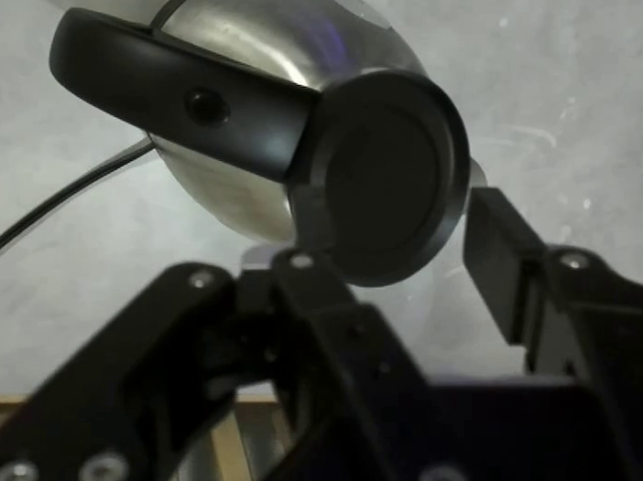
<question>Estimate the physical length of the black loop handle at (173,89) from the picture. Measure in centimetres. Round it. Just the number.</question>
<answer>11</answer>
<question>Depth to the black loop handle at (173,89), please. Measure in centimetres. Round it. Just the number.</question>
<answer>27</answer>
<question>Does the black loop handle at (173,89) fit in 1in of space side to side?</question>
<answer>No</answer>
